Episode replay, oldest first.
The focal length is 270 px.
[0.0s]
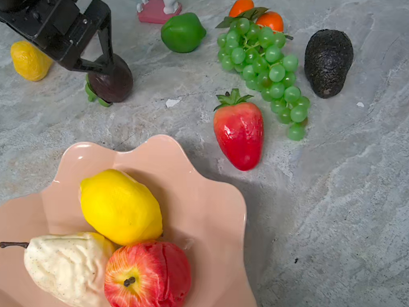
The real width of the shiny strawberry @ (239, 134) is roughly 2 in.
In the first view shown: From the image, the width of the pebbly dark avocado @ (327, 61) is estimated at 2 in.
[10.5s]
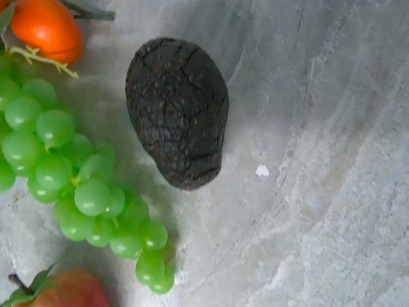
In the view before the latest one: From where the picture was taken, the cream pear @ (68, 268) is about 9 in away.
